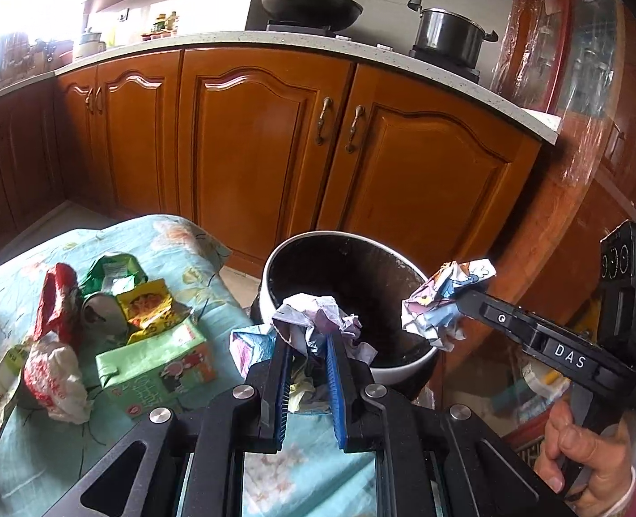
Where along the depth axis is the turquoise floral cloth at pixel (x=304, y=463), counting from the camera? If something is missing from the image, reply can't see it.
about 17 centimeters

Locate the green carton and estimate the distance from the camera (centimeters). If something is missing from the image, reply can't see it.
(x=157, y=369), 16 centimeters

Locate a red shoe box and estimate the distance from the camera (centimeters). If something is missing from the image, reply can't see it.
can't see it

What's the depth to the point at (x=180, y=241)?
about 33 centimeters

